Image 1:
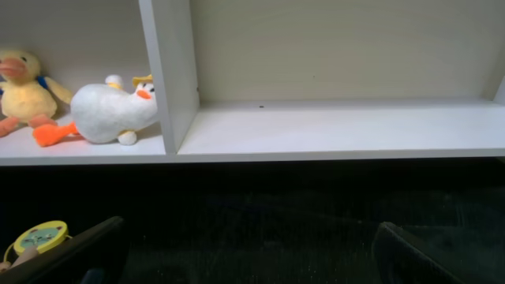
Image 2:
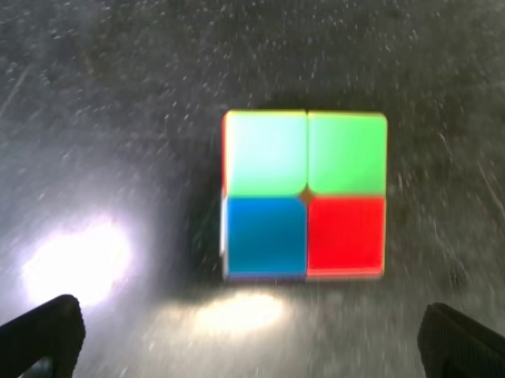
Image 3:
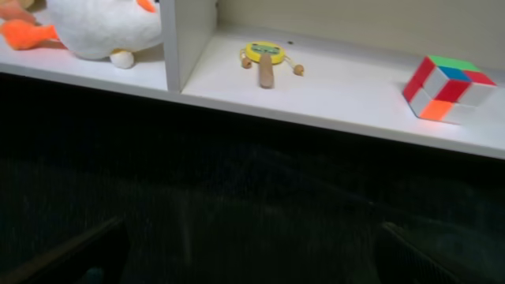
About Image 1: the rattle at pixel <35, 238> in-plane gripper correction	0.252 metres to the left and 0.163 metres down.
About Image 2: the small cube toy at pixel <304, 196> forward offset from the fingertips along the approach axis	0.024 metres.
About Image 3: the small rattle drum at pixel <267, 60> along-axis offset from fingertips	0.243 metres.
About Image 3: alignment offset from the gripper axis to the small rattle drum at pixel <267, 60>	0.015 metres to the right and 0.017 metres up.
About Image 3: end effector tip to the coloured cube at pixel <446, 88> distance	0.253 metres.
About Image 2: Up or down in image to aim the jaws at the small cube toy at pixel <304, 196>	Up.
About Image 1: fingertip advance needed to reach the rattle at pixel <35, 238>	0.132 metres.
